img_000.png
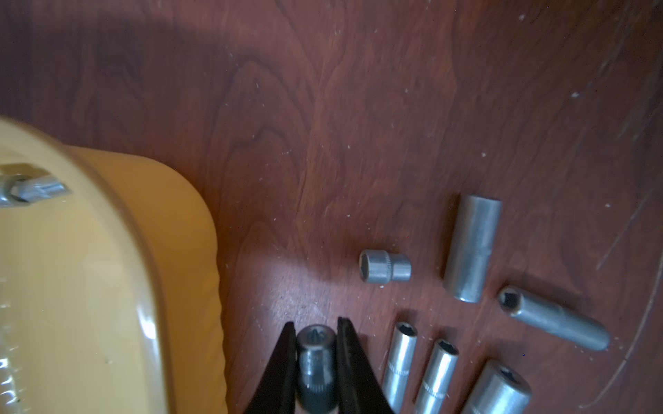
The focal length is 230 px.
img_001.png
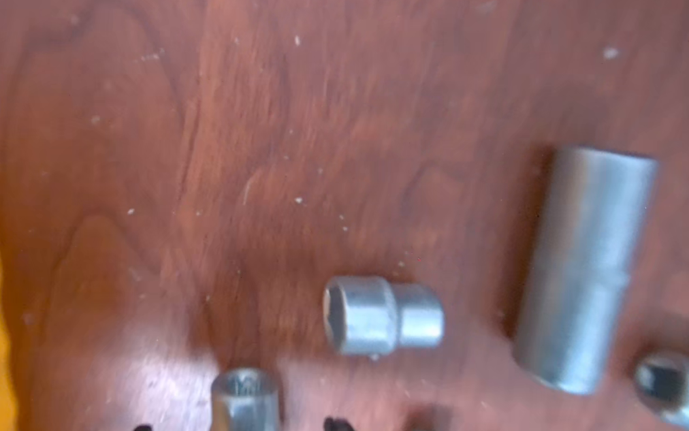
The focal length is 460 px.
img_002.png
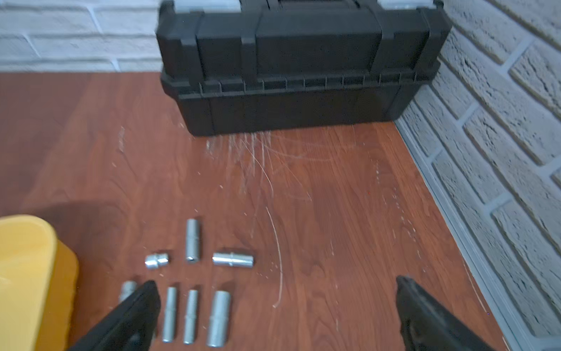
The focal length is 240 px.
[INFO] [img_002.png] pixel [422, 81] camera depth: 38cm
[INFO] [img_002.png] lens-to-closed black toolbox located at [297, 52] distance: 30cm
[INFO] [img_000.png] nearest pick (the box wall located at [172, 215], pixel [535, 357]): the box wall located at [172, 215]
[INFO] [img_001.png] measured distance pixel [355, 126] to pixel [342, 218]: 2cm
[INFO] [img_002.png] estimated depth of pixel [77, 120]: 43cm
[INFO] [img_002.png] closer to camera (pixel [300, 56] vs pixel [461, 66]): pixel [300, 56]
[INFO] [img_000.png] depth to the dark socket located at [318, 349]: 8cm
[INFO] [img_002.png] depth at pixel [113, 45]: 48cm
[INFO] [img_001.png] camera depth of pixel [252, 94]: 10cm
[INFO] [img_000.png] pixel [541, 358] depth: 13cm
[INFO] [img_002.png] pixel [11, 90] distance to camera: 46cm
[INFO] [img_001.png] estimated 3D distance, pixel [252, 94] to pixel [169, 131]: 2cm
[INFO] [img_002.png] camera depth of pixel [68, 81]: 49cm
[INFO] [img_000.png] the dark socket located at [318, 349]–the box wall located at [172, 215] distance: 7cm
